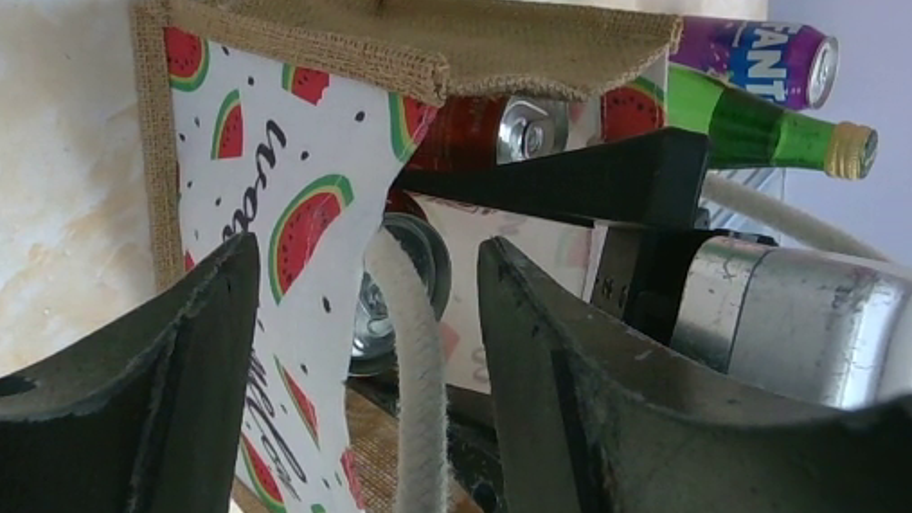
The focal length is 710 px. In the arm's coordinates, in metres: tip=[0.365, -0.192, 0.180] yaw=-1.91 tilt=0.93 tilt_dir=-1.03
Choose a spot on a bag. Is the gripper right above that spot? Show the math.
Bag: at (290, 101)
Where the gripper would land: (99, 149)
Gap right in the image ≈ 0.027 m
Gap up in the image ≈ 0.025 m
Image right, in the arm's axes = (cos(yaw), sin(yaw)) = (cos(-1.91), sin(-1.91)) = (-0.333, -0.943)
Image up, in the arm's axes = (-sin(yaw), cos(yaw)) = (0.943, -0.333)
Move = gap right * image right + gap up * image up = 0.027 * (-0.333, -0.943) + 0.025 * (0.943, -0.333) = (0.015, -0.034) m
New position = tip + move = (0.365, -0.192) + (0.015, -0.034) = (0.380, -0.226) m
Distance to move = sqrt(0.015^2 + (-0.034)^2) = 0.037 m
Lined up (within 0.02 m)? 0.037 >= 0.02, so no
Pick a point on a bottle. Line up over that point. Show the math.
Bottle: at (754, 132)
Where the gripper would land: (99, 149)
Gap right in the image ≈ 0.303 m
Gap up in the image ≈ -0.012 m (measured parallel to the ground, though from here the point appears above the landing spot)
Image right, in the arm's axes = (cos(yaw), sin(yaw)) = (cos(-1.91), sin(-1.91)) = (-0.333, -0.943)
Image up, in the arm's axes = (-sin(yaw), cos(yaw)) = (0.943, -0.333)
Move = gap right * image right + gap up * image up = 0.303 * (-0.333, -0.943) + (-0.012) * (0.943, -0.333) = (-0.112, -0.282) m
New position = tip + move = (0.365, -0.192) + (-0.112, -0.282) = (0.253, -0.474) m
Distance to move = sqrt((-0.112)^2 + (-0.282)^2) = 0.303 m
Lined up already (within 0.02 m)? 0.303 >= 0.02, so no
